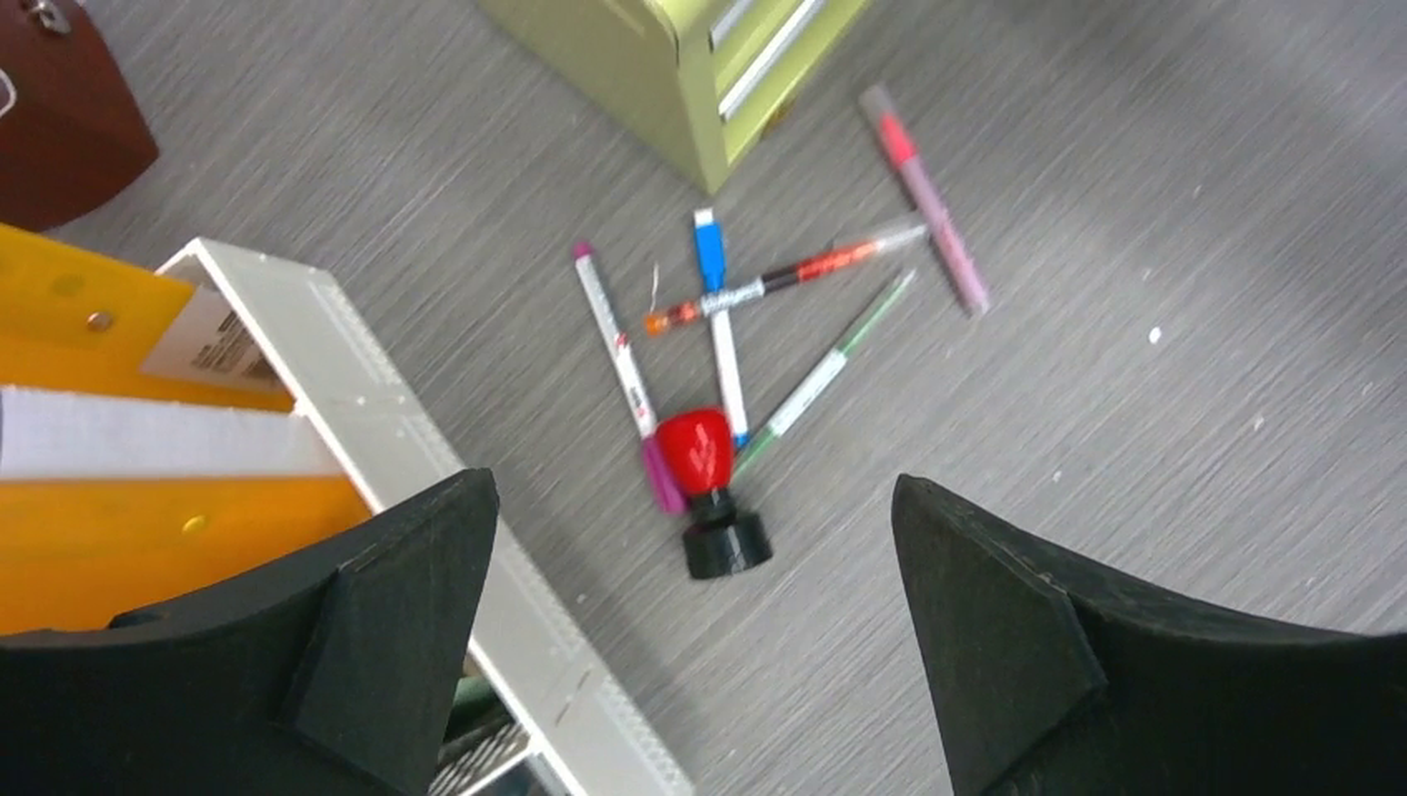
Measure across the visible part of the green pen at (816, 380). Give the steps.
Physical size ≈ 13.0 cm
Endpoints: (735, 474), (913, 271)
Apparent size = √((913 - 735)² + (474 - 271)²) = 270 px
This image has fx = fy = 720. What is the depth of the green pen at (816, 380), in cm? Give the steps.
Distance from the camera = focal length × physical size / apparent size = 720 × 13.0 / 270 = 34.7 cm
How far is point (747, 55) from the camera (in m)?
0.276
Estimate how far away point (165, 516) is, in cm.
22.5
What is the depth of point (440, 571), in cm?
11.9
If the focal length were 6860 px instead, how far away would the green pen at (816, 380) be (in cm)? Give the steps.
Distance from the camera = focal length × physical size / apparent size = 6860 × 13.0 / 270 = 330.3 cm
